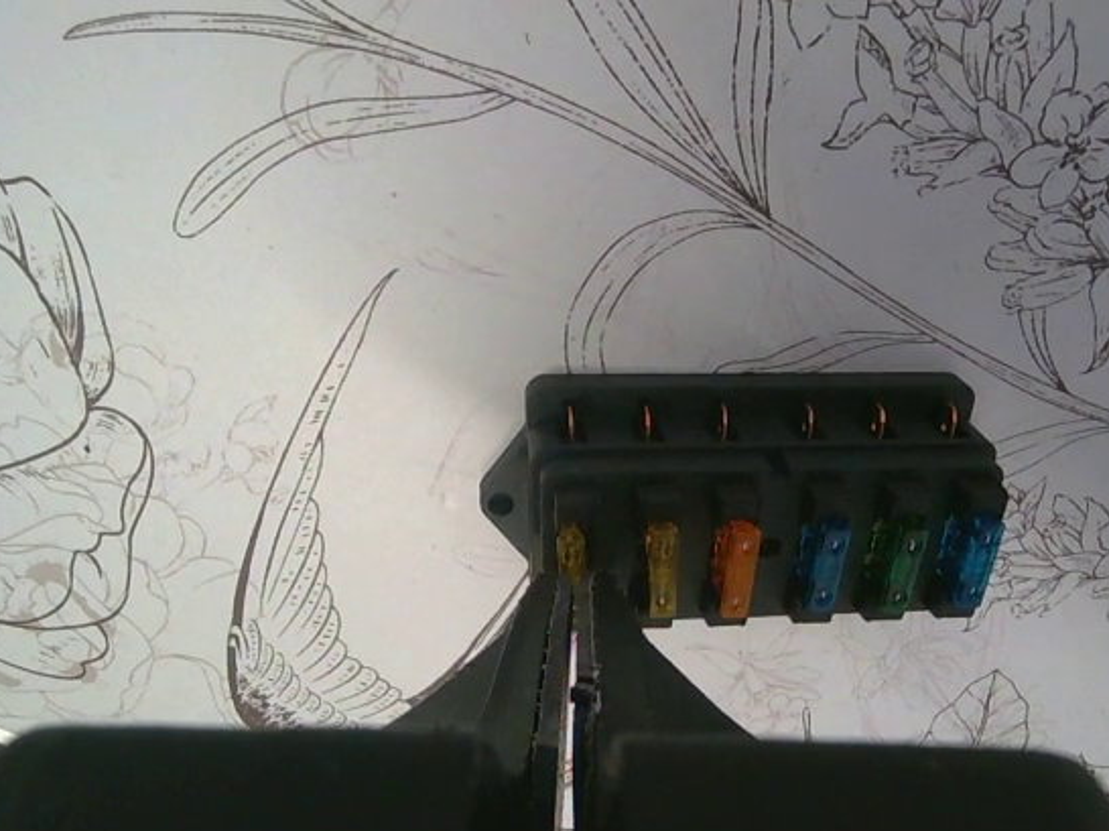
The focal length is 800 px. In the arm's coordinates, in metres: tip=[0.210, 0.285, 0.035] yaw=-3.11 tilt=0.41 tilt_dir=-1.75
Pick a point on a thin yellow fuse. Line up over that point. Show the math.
Thin yellow fuse: pixel (663, 533)
Where the gripper would land: (546, 546)
Offset right in the picture ~ 0.020 m
Offset up in the picture ~ 0.011 m
Picture right, in the arm's axes = (cos(yaw), sin(yaw)) = (cos(-3.11), sin(-3.11)) = (-1.000, -0.032)
Picture up, in the arm's axes = (-sin(yaw), cos(yaw)) = (0.032, -1.000)
Move = offset right * picture right + offset up * picture up = 0.020 * (-1.000, -0.032) + 0.011 * (0.032, -1.000) = (-0.020, -0.012) m
Target = tip + move = (0.210, 0.285) + (-0.020, -0.012) = (0.190, 0.273) m
Length of the move = sqrt((-0.020)**2 + (-0.012)**2) = 0.023 m
Already lined up (within 0.02 m)? 0.023 >= 0.02, so no
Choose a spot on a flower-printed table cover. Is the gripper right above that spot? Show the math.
Flower-printed table cover: pixel (261, 254)
Where the gripper would land: (546, 546)
Offset right in the picture ~ -0.052 m
Offset up in the picture ~ 0.056 m
Picture right, in the arm's axes = (cos(yaw), sin(yaw)) = (cos(-3.11), sin(-3.11)) = (-1.000, -0.032)
Picture up, in the arm's axes = (-sin(yaw), cos(yaw)) = (0.032, -1.000)
Move = offset right * picture right + offset up * picture up = -0.052 * (-1.000, -0.032) + 0.056 * (0.032, -1.000) = (0.054, -0.054) m
Target = tip + move = (0.210, 0.285) + (0.054, -0.054) = (0.264, 0.231) m
Length of the move = sqrt(0.054**2 + (-0.054)**2) = 0.076 m
Lined up (within 0.02 m)? 0.076 >= 0.02, so no
